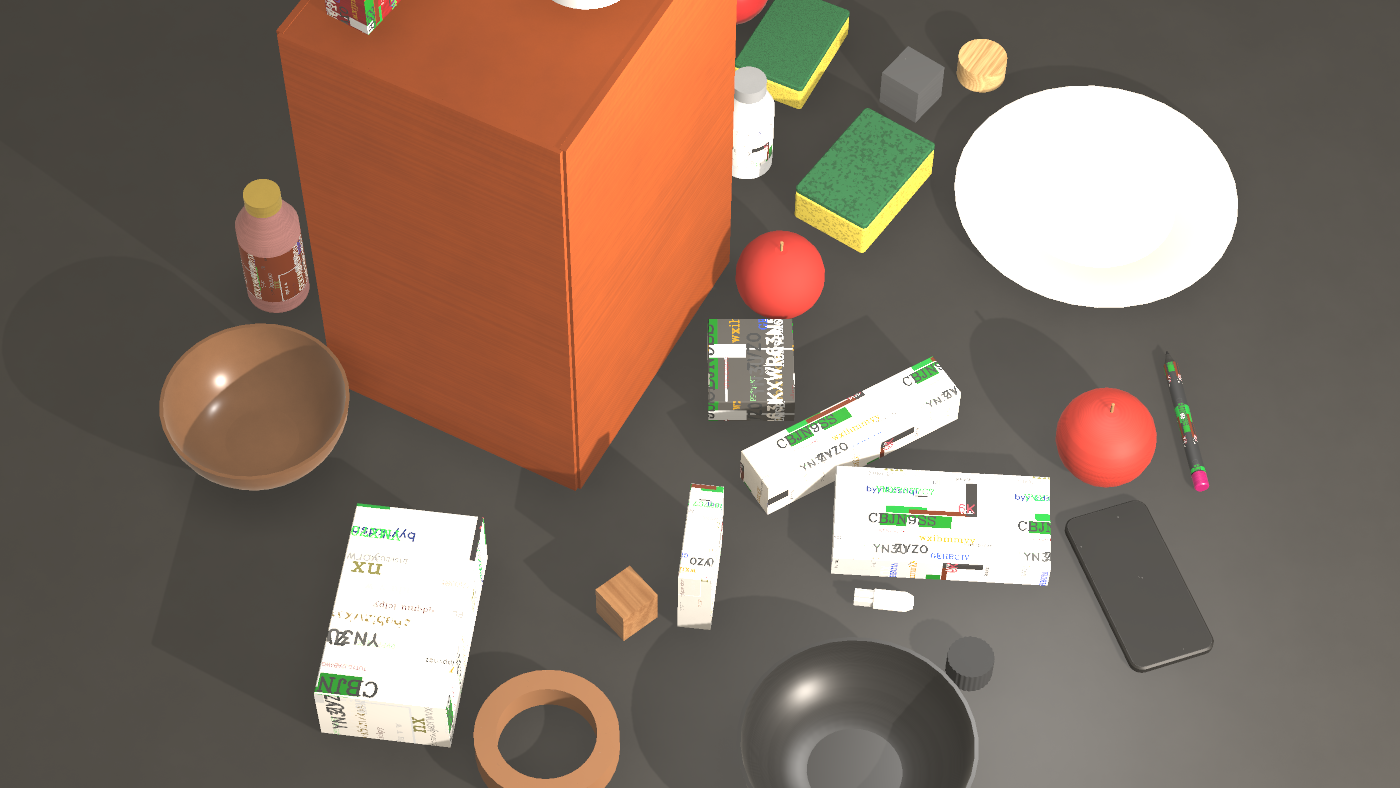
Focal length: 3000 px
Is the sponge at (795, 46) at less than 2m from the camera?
no

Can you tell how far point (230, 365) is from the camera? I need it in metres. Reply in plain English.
Point (230, 365) is at a depth of 2.43m.

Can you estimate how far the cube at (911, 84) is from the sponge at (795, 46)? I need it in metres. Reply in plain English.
The direct distance between the sponge at (795, 46) and the cube at (911, 84) works out to 0.11m.

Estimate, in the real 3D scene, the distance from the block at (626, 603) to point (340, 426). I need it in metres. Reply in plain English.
Measured in 3D, the distance from the block at (626, 603) to point (340, 426) is 0.27m.

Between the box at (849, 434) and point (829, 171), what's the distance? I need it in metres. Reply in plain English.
Measured in 3D, the distance from the box at (849, 434) to point (829, 171) is 0.27m.

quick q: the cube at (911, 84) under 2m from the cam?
no

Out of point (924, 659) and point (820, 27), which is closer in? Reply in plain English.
Of point (924, 659) and point (820, 27), the camera is closer to point (924, 659).

